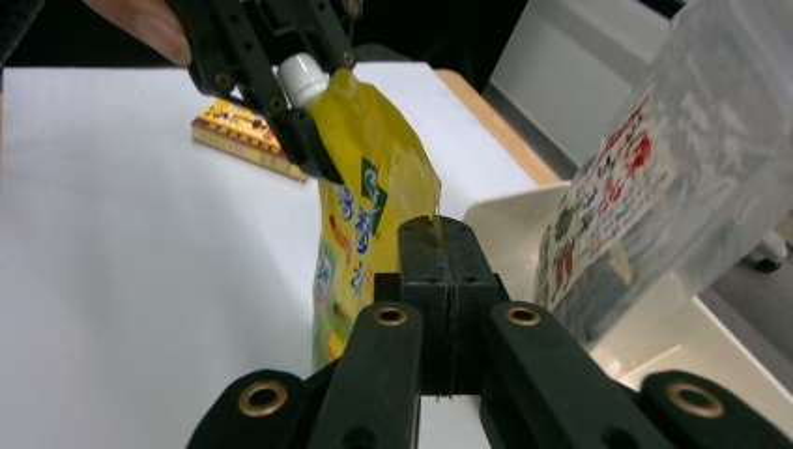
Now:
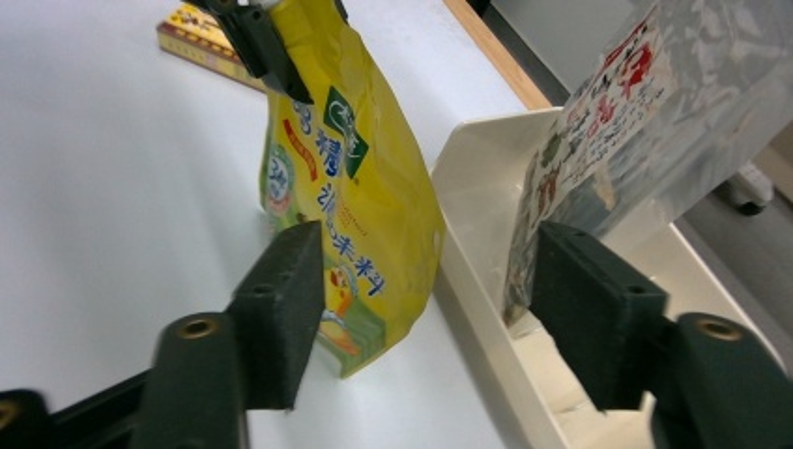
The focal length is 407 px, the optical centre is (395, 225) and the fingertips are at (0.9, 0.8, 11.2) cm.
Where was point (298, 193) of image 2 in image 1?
[336, 283]
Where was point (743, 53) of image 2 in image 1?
[734, 148]
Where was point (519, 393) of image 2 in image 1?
out of view
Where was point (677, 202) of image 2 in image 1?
[696, 279]
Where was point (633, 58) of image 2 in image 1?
[633, 143]
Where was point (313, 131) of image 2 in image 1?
[353, 215]
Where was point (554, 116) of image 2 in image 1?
[563, 191]
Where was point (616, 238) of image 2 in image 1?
[640, 312]
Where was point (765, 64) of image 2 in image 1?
[757, 159]
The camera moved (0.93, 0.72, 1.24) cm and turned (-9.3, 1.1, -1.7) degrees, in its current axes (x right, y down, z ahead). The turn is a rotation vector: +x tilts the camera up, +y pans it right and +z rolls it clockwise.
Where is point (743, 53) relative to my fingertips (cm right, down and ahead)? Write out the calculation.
Match in image 1: (734, 148)
Lens distortion: small
Corrected for the turn = (734, 148) rotated by (9.3, -1.1, 1.7) degrees = (738, 89)
Parallax in y = 89 - 53 = 36 px
Pixels from centre = 89 - 225 = -136 px
Depth = (focal length * move down - pixels from centre * move ahead) / parallax = (407 * 0.72 - (-136) * 1.24) / 36 = (293.04 - (-168.64)) / 36 = 461.68 / 36 = 12.8 cm
Right of the camera ≈ 11.1 cm
Down from the camera ≈ -5.5 cm
From the fingertips = (right, down, depth) - fingertips = (11.1, -5.5, 12.8) - (0.9, 0.8, 11.2) = (10.2, -6.3, 1.6) cm
Would the fingertips close on that exact spot? no
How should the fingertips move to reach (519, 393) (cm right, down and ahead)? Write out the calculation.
Match in image 1: out of view, so can't triangulate
Estimated depth ≈ 25.6 cm
Right of the camera = (x - centre x) * depth / focal length = (519 - 395) * 25.6 / 407 = 7.8 cm
Down from the camera = (y - centre y) * depth / focal length = (393 - 225) * 25.6 / 407 = 10.6 cm
From the fingertips = (right, down, depth) - fingertips = (7.8, 10.6, 25.6) - (0.9, 0.8, 11.2) = (6.9, 9.8, 14.4) cm
Would the fingertips close on that exact spot? no
